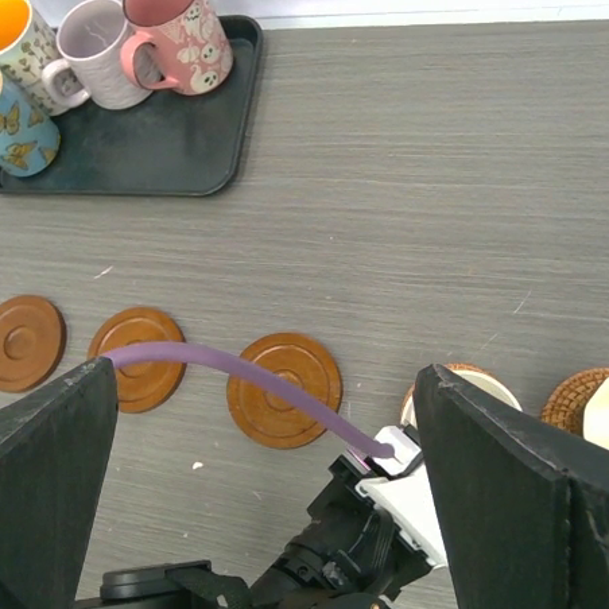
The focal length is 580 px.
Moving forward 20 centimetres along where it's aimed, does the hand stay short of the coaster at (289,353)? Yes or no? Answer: Yes
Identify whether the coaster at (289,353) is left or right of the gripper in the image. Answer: Right
